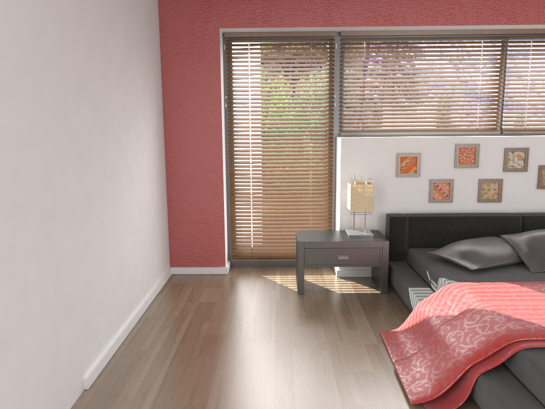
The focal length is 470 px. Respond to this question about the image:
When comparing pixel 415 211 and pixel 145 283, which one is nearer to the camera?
pixel 145 283

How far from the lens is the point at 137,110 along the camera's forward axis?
329cm

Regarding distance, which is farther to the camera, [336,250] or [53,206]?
[336,250]

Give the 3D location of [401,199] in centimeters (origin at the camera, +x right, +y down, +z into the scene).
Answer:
(110, -4, 400)

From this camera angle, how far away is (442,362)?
231 centimetres

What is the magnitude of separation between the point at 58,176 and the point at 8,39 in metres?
0.61

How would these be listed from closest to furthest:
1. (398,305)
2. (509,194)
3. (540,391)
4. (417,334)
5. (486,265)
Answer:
(540,391)
(417,334)
(486,265)
(398,305)
(509,194)

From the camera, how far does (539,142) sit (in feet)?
12.8

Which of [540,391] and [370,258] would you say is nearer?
[540,391]

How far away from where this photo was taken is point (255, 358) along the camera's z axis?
8.78 ft

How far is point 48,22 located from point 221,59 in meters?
2.08

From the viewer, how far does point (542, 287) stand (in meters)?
2.78

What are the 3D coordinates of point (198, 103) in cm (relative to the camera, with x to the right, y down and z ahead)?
(-62, -85, 400)

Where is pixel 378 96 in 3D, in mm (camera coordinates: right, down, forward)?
(935, -949, 4155)

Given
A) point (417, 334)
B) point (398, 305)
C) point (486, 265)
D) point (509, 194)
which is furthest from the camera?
point (509, 194)

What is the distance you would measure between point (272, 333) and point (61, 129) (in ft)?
5.68

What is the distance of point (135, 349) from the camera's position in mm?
2792

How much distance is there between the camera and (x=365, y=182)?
378 cm

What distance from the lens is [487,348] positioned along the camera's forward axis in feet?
7.11

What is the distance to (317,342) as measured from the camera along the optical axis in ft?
9.39

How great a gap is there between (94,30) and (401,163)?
8.38 ft

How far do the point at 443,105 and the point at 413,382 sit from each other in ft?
8.66

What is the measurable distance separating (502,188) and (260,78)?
227 centimetres
